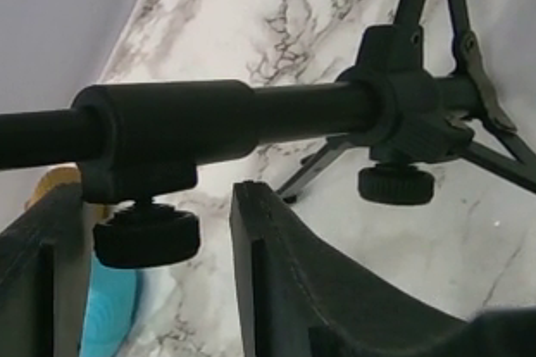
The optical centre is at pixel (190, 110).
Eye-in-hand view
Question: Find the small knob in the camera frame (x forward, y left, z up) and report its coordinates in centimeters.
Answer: (13.3, 0.9, -2.5)

